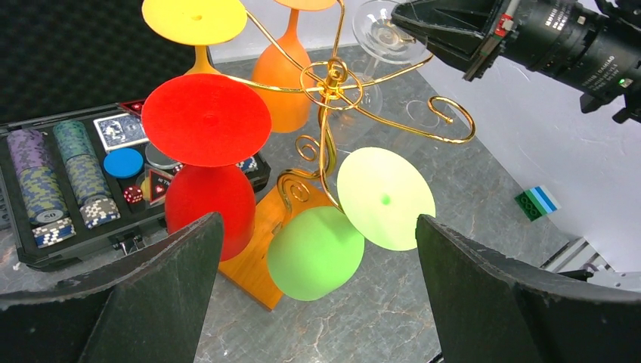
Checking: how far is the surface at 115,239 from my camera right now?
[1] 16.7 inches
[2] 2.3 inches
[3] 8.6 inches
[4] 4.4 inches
[1]
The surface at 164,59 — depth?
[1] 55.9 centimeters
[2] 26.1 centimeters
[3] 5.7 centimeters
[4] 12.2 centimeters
[1]
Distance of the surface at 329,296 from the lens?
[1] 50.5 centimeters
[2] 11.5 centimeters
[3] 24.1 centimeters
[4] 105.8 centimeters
[1]
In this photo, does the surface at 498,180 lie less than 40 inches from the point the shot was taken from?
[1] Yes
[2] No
[1]
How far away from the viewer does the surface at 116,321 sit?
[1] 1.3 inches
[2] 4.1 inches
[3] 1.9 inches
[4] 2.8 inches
[4]
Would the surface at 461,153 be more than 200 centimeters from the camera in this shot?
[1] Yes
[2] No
[2]
